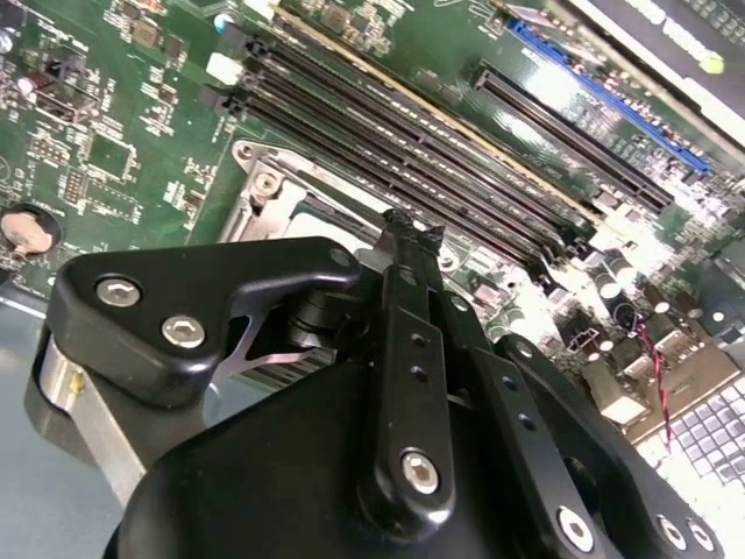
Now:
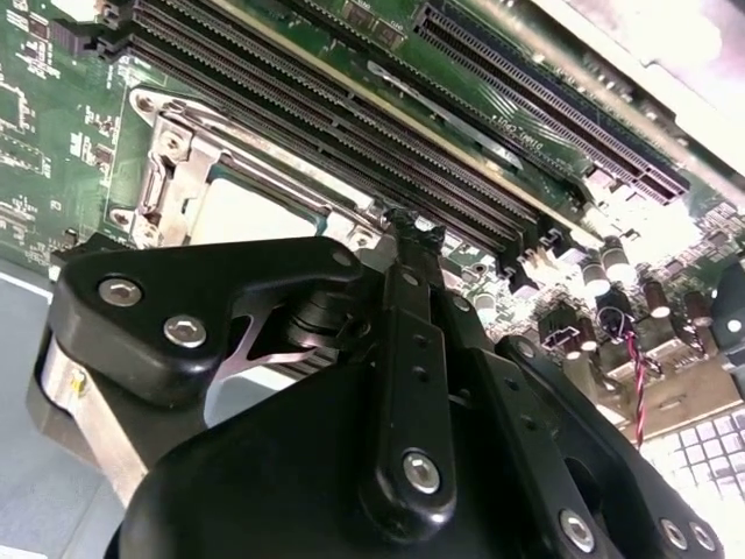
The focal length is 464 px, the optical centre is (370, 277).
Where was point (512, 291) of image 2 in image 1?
[547, 295]
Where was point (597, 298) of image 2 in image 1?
[609, 301]
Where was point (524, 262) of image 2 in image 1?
[554, 269]
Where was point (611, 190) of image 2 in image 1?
[614, 208]
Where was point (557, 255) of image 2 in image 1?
[582, 259]
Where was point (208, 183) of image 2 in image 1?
[291, 219]
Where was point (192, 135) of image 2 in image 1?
[283, 177]
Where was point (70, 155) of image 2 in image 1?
[162, 202]
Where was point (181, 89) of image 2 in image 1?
[276, 140]
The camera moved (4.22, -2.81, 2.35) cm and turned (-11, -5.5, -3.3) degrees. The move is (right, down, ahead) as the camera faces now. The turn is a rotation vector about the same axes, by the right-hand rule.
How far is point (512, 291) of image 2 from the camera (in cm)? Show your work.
In image 1: (547, 295)
Lens distortion: small
Corrected for the turn = (547, 295) rotated by (11, 5.5, 3.3) degrees = (603, 216)
Parallax in x = 603 - 512 = 91 px
Pixels from centre = 603 - 370 = 233 px
Depth = (focal length * move right - pixels from centre * move ahead) / parallax = (464 * 4.22 - 233 * 2.35) / 91 = (1958.08 - 547.55) / 91 = 1410.53 / 91 = 15.5 cm
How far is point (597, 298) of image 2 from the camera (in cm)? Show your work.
In image 1: (609, 301)
Lens distortion: small
Corrected for the turn = (609, 301) rotated by (11, 5.5, 3.3) degrees = (671, 226)
Parallax in x = 671 - 597 = 74 px
Pixels from centre = 671 - 370 = 301 px
Depth = (focal length * move right - pixels from centre * move ahead) / parallax = (464 * 4.22 - 301 * 2.35) / 74 = (1958.08 - 707.35) / 74 = 1250.73 / 74 = 16.9 cm
